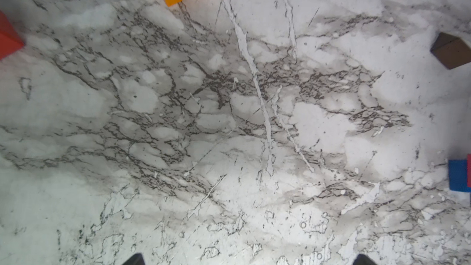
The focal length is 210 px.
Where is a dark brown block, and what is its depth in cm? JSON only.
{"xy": [450, 50], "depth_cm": 20.9}
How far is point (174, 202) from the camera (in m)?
0.175
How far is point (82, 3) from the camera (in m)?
0.170
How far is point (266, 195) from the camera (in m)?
0.188
